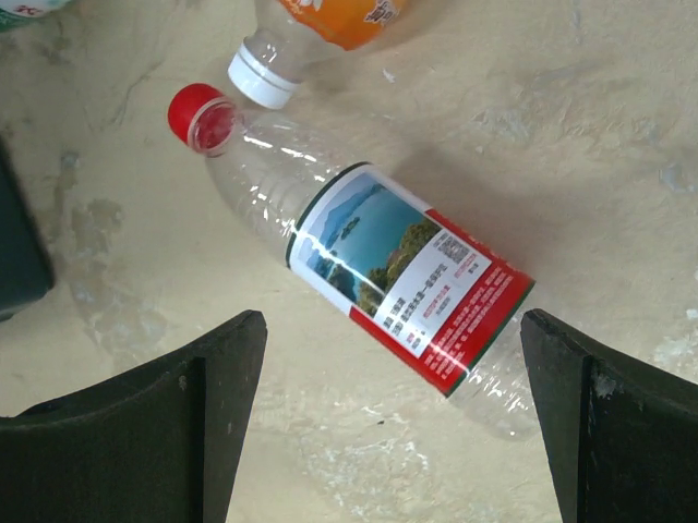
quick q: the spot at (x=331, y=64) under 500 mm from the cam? Yes
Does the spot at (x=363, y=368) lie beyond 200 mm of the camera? Yes
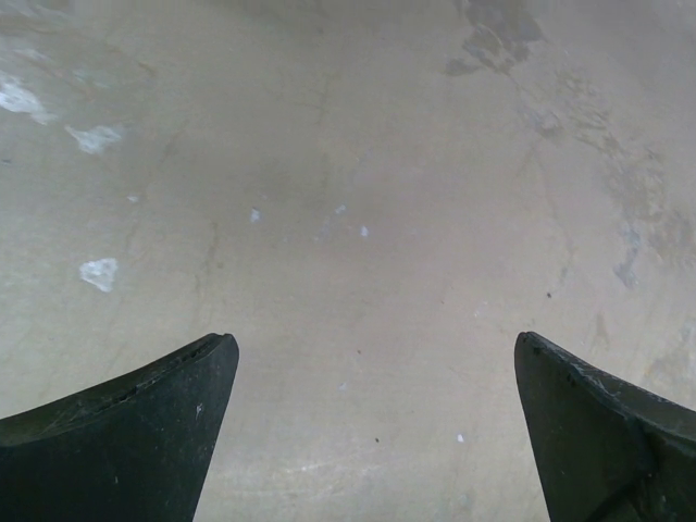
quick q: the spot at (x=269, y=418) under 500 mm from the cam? Yes
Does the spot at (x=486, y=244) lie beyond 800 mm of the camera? No
